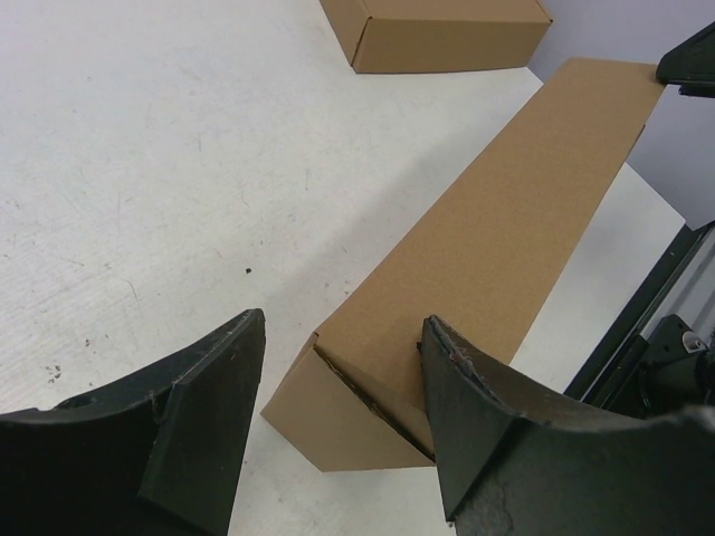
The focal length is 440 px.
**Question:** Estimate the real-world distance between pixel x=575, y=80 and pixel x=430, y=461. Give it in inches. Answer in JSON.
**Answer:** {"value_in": 9}

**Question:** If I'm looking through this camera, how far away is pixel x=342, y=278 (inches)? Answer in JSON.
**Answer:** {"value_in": 14}

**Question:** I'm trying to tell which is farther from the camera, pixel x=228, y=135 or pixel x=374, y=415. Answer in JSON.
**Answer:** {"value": "pixel x=228, y=135"}

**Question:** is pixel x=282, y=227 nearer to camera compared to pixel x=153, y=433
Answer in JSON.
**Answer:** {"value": false}

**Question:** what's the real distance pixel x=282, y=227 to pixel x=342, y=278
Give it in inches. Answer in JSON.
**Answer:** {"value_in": 3}

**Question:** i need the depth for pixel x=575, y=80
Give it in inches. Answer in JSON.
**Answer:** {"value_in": 10}

